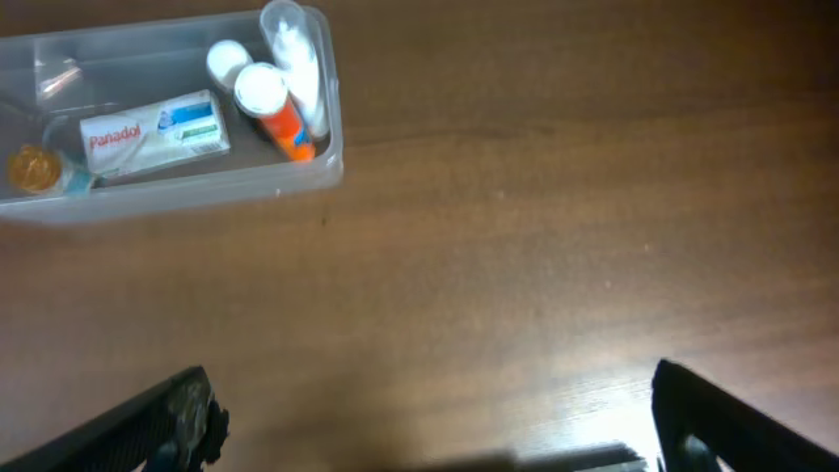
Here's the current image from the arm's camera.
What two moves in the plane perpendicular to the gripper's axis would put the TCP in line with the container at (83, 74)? 29.5 centimeters to the left, then 4.6 centimeters up
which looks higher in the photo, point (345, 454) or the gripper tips The gripper tips
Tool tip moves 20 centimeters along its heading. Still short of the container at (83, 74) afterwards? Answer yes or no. Yes
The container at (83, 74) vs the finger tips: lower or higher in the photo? Higher
